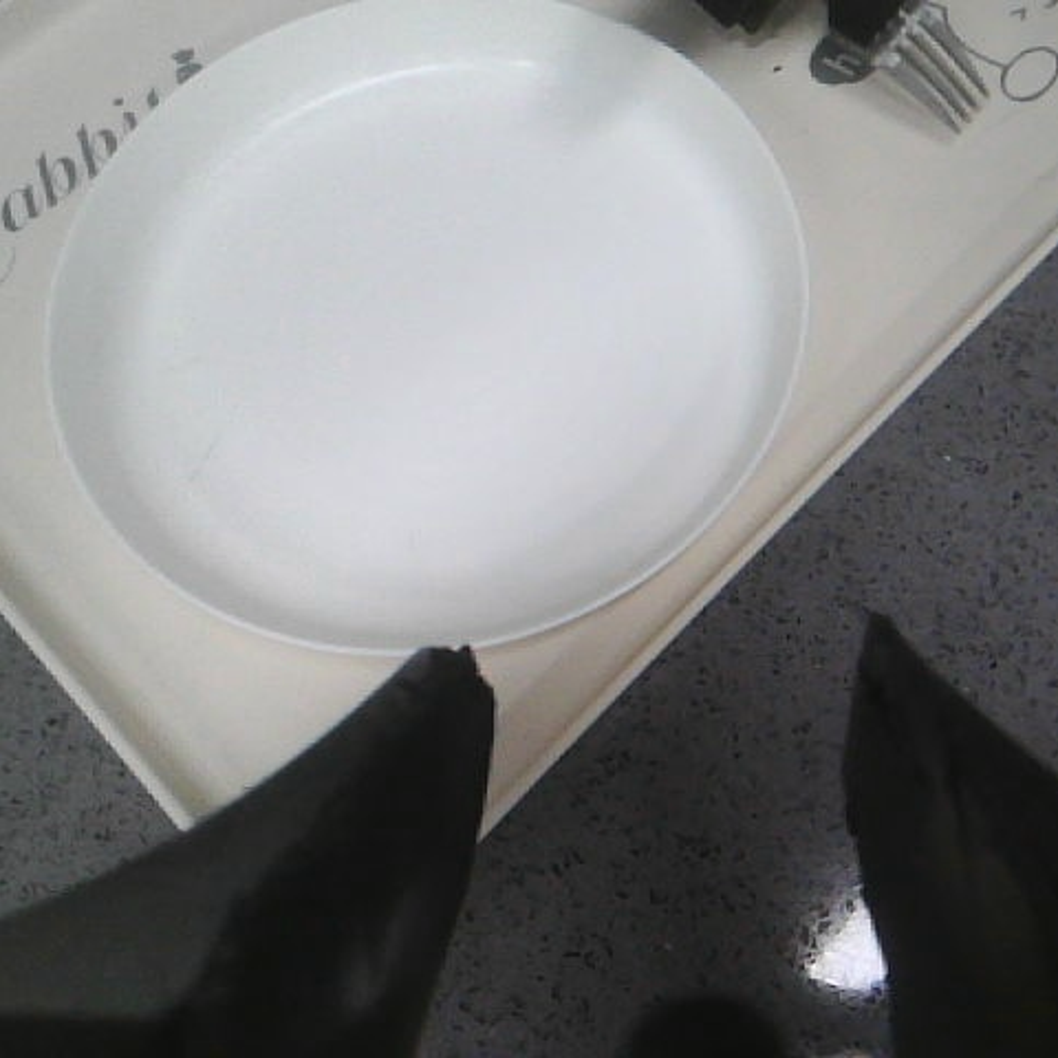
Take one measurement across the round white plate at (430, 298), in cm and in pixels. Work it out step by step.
Actual size ≈ 18.1 cm
Edge pixels: (51, 326), (803, 326)
Size in the image = 803 - 51 = 752 px
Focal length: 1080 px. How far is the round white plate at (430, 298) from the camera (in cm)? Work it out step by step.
Distance from the camera = focal length · actual size / size in the image = 1080 · 18.1 / 752 = 26.0 cm
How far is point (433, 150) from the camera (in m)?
0.300
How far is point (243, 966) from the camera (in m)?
0.068
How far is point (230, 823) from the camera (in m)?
0.081
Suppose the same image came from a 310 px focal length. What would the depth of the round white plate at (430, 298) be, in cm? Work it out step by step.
Distance from the camera = focal length · actual size / size in the image = 310 · 18.1 / 752 = 7.5 cm
